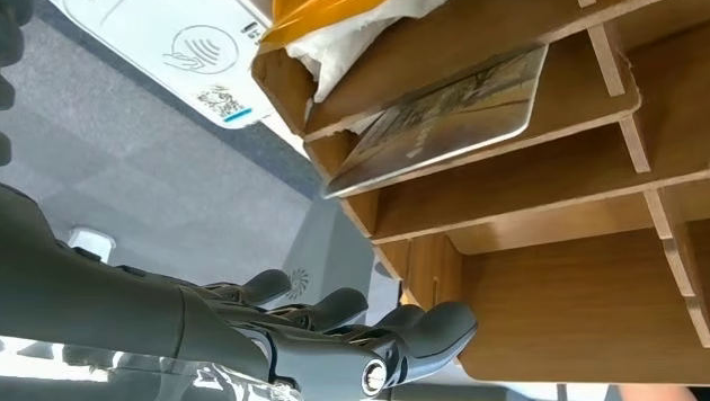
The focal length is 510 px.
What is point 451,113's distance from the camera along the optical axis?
0.128 m

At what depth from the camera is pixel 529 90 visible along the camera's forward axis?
11.1 centimetres

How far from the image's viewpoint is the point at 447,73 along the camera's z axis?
146mm

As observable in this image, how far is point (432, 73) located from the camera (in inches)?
5.93

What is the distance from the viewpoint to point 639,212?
0.688 ft

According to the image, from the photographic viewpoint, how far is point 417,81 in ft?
0.504
